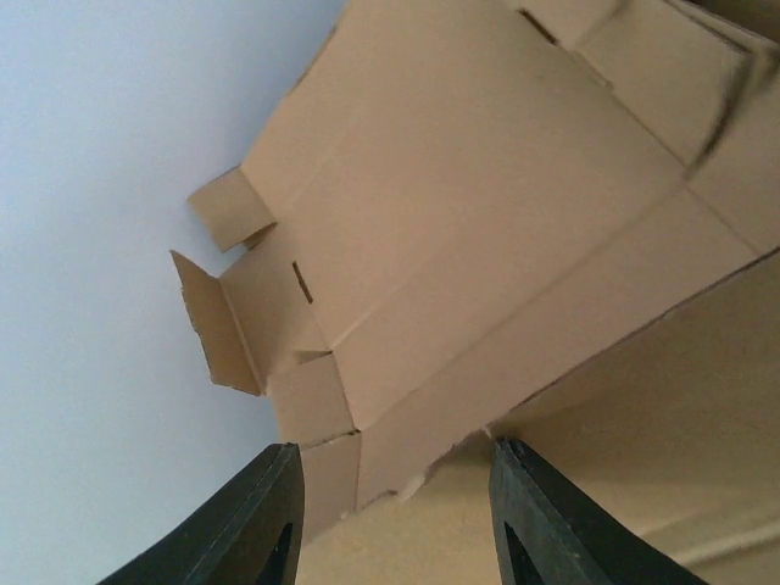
How far ahead of the fingertips is the box seen at 383,313, measured along the gripper's pointing direction? (Unit: cm) 13.0 cm
Side offset from my fingertips to the box seen at 383,313? (Unit: cm) 0.6 cm left
